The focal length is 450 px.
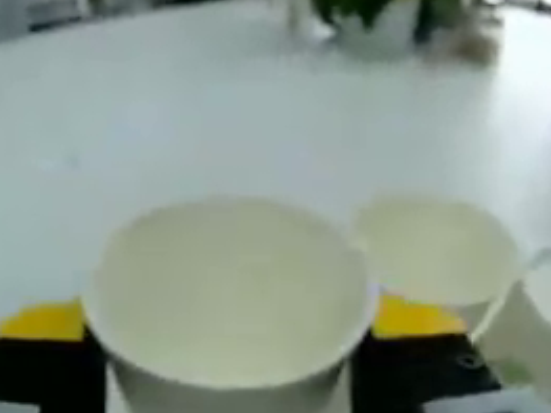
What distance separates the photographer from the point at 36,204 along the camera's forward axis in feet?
1.006

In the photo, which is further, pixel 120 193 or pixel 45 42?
pixel 45 42

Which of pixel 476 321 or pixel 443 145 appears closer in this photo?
pixel 476 321

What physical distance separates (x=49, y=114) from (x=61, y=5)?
2390mm

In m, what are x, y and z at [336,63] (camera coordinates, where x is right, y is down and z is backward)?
(0.099, -0.220, -0.675)

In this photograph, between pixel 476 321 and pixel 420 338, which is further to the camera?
pixel 476 321

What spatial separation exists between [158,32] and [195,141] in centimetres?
52.3

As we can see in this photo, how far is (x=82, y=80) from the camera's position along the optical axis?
550 millimetres

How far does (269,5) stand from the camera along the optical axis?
46.04 inches

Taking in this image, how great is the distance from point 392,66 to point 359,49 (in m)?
0.096

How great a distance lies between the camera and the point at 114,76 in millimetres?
577

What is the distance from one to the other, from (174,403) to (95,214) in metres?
0.251

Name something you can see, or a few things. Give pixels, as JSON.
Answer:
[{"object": "white paper cup", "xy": [227, 292]}]

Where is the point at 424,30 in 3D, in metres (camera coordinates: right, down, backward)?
(0.284, -0.309, -0.749)

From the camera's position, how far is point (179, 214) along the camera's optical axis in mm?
114

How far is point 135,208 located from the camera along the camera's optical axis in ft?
1.038

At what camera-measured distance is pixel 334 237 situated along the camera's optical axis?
0.112m

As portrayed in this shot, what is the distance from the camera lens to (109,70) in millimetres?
599
